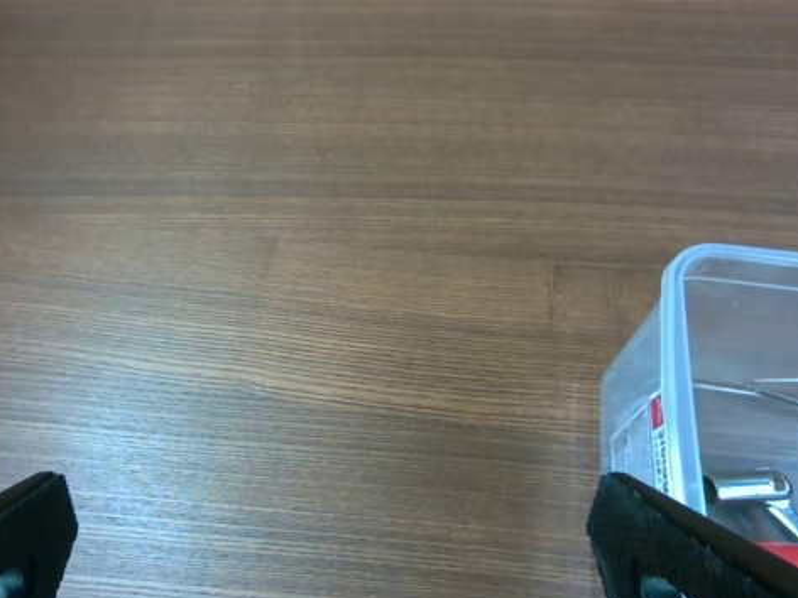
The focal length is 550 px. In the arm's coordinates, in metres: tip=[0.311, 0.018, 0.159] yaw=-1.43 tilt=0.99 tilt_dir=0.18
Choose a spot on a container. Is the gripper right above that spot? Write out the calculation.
Container: at (763, 318)
Where the gripper would land: (355, 578)
Error right in the picture ~ 0.169 m
Error up in the picture ~ 0.091 m
Picture right, in the arm's axes = (cos(yaw), sin(yaw)) = (cos(-1.43), sin(-1.43)) = (0.140, -0.990)
Picture up, in the arm's axes = (-sin(yaw), cos(yaw)) = (0.990, 0.140)
Move = error right * picture right + error up * picture up = 0.169 * (0.140, -0.990) + 0.091 * (0.990, 0.140) = (0.114, -0.155) m
New position = tip + move = (0.311, 0.018) + (0.114, -0.155) = (0.425, -0.137) m
Length of the move = sqrt(0.114**2 + (-0.155)**2) = 0.192 m
Lined up (within 0.02 m)? 0.192 >= 0.02, so no
